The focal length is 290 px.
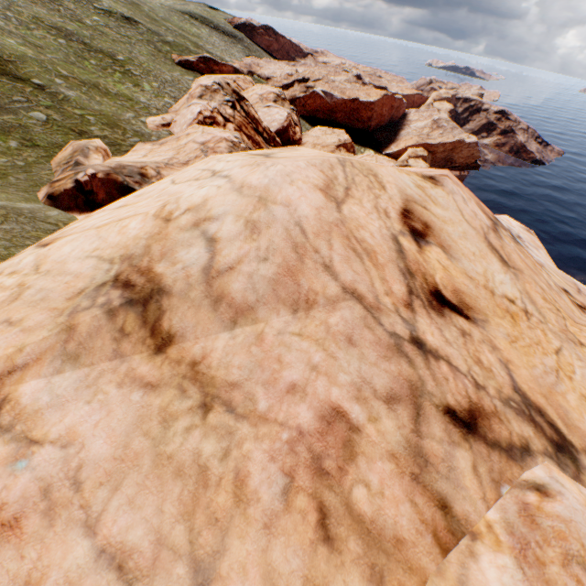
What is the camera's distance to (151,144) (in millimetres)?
32094

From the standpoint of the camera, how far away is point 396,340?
360 centimetres

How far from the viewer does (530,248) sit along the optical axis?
11383 millimetres

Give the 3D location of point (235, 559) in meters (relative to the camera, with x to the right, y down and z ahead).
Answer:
(-0.44, 2.07, 2.27)

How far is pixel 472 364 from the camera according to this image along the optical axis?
12.6 ft

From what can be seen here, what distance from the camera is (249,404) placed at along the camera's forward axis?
299cm

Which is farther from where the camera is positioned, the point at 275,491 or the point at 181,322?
the point at 181,322

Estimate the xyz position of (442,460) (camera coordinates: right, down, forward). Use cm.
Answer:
(151, 169, 296)

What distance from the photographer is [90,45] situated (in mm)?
43750

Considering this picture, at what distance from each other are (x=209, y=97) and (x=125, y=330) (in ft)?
147

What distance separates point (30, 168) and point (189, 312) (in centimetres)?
2883

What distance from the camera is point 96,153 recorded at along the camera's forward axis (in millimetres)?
24547

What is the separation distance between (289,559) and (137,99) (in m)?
50.6

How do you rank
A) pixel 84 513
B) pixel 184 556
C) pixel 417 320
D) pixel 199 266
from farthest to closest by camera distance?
pixel 417 320 → pixel 199 266 → pixel 84 513 → pixel 184 556

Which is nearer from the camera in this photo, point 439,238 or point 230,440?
point 230,440

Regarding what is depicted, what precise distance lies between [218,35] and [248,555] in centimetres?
10632

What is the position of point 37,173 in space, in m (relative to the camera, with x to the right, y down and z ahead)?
(-19.76, -9.26, 22.70)

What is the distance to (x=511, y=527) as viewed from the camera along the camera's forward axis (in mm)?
2656

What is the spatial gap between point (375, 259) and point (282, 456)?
2.99 meters

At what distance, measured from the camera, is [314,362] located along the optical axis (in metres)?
3.27

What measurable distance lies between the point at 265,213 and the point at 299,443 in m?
2.99

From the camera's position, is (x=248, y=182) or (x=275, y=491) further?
(x=248, y=182)

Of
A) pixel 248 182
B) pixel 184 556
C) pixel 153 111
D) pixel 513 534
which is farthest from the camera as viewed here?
pixel 153 111
